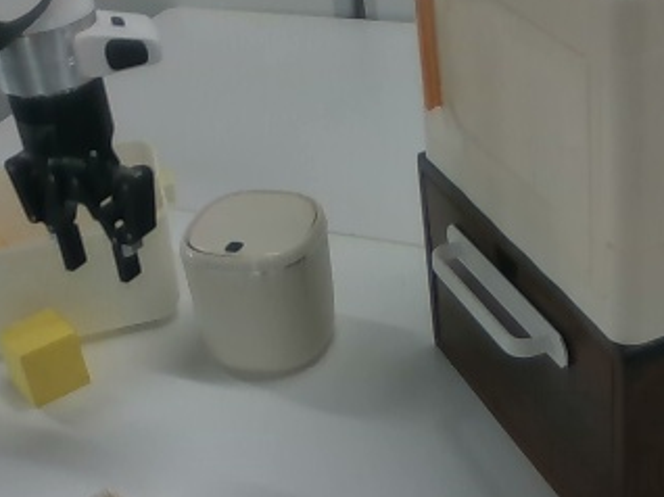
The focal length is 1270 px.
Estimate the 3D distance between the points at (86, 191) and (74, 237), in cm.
8.4
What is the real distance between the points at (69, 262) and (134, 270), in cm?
7.1
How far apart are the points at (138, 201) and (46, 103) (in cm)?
10.3
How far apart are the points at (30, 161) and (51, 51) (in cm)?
14.0
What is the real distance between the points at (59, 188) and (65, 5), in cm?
16.5
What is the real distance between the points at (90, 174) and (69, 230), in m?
0.09
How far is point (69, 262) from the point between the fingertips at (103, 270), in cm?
3.1
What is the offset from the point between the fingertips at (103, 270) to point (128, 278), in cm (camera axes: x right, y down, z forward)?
2.5, 0.8, -2.5
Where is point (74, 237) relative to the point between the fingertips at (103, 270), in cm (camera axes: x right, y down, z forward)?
-2.6, -2.9, 0.4
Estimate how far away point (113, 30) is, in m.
0.95
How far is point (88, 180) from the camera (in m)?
1.01
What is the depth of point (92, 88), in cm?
97.6
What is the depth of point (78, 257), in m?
1.09
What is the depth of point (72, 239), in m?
1.08
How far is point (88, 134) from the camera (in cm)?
98.0
